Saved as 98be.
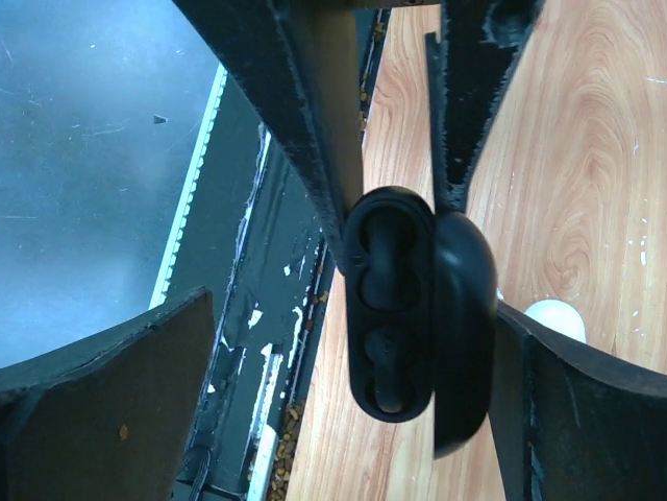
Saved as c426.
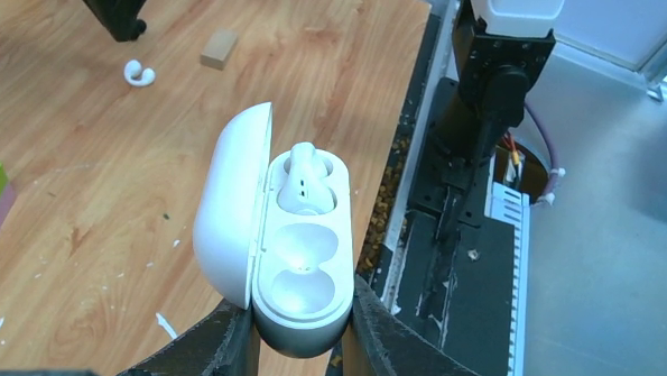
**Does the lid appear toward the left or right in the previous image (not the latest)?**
right

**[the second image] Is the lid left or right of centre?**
left

